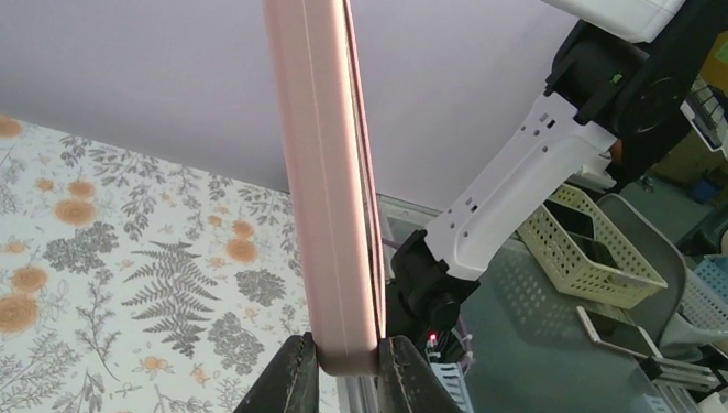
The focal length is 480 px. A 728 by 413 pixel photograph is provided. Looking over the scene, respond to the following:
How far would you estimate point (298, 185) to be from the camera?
0.281 ft

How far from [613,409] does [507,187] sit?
1.435 ft

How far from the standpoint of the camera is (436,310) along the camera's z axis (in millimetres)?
498

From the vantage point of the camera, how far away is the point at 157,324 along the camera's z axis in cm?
46.8

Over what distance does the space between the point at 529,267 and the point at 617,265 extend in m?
0.211

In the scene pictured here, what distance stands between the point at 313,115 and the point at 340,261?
28 millimetres

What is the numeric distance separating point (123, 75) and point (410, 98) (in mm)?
426

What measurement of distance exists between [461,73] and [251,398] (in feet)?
2.411

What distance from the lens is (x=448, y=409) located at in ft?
0.212

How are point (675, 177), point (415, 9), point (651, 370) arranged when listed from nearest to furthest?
point (415, 9) < point (651, 370) < point (675, 177)

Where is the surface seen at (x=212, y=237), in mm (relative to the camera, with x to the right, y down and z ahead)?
(-191, 39, 594)

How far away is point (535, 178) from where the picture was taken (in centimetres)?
43.8

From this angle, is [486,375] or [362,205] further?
[486,375]

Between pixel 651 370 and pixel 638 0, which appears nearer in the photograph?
pixel 638 0

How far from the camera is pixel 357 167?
0.278ft

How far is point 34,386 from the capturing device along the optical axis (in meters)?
0.375

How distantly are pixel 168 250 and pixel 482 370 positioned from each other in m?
0.419

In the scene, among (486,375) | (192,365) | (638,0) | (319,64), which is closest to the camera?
(319,64)

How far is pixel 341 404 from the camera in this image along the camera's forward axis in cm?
49.7

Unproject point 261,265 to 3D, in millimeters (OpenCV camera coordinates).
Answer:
(-130, 74, 596)

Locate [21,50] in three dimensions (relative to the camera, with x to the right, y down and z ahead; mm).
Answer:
(-456, -208, 598)

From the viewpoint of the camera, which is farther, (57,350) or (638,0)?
(57,350)

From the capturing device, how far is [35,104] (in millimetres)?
643
